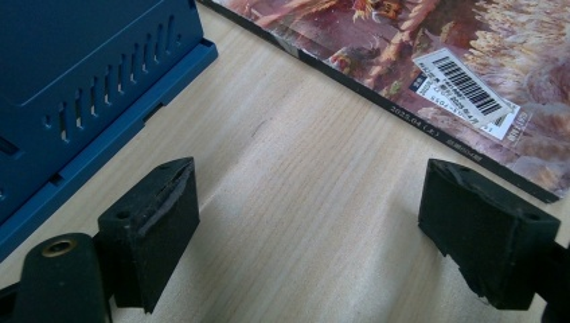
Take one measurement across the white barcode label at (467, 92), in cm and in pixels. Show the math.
Actual span ≈ 4.0 cm
Opposite edges: (429, 54), (494, 119)
Span in pixels = √((494 − 429)² + (119 − 54)²) = 92 px
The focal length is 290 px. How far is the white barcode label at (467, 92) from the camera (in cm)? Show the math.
Depth = focal length × actual span ÷ span in pixels = 290 × 4.0 ÷ 92 = 12.6 cm
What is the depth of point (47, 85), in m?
0.09
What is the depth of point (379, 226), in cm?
10.0
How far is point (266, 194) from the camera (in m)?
0.11
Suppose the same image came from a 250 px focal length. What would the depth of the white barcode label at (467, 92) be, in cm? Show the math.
Depth = focal length × actual span ÷ span in pixels = 250 × 4.0 ÷ 92 = 10.9 cm
